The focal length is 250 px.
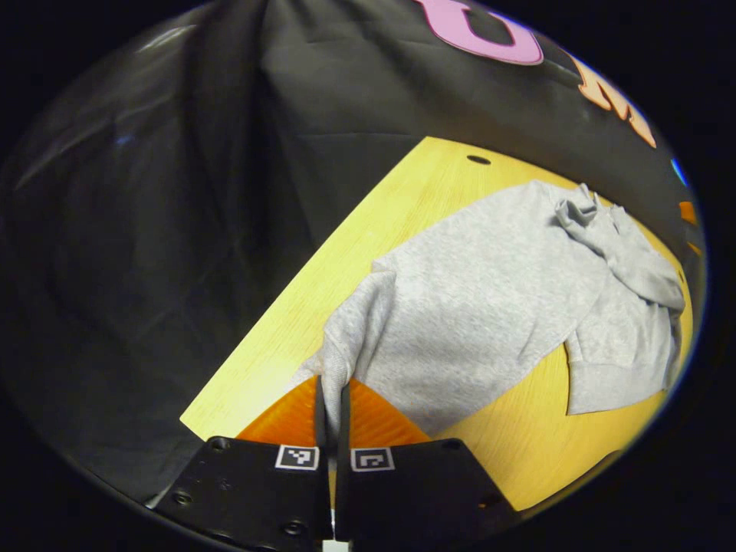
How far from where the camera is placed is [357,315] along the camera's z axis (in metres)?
0.150

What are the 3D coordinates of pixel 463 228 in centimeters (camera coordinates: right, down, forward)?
(10.3, -5.6, 24.4)

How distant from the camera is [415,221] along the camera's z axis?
10.38 inches

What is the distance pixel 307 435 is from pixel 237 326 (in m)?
0.579

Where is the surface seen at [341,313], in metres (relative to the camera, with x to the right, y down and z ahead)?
(-0.016, 0.026, 0.149)

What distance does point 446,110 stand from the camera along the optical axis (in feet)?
1.461

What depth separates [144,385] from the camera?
1.024ft

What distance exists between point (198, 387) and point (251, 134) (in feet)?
2.377

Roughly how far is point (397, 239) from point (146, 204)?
0.376m

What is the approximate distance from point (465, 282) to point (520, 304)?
0.054 meters

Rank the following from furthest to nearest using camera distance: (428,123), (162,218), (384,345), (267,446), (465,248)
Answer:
(428,123) > (162,218) > (465,248) > (384,345) > (267,446)

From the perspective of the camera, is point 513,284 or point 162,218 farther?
point 162,218

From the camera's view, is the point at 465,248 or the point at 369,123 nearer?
the point at 465,248

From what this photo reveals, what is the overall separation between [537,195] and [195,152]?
0.573 metres

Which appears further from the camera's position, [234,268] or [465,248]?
[234,268]

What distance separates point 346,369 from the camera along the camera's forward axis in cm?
12.5

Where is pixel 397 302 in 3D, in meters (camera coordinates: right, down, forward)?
(0.022, 0.022, 0.177)

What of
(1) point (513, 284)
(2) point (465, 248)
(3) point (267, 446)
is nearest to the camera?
(3) point (267, 446)

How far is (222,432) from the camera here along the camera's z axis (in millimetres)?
108

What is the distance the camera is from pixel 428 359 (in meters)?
0.146

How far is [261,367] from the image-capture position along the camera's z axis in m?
0.147

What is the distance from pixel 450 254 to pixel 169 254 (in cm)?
43.0

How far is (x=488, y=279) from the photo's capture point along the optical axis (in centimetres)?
19.5
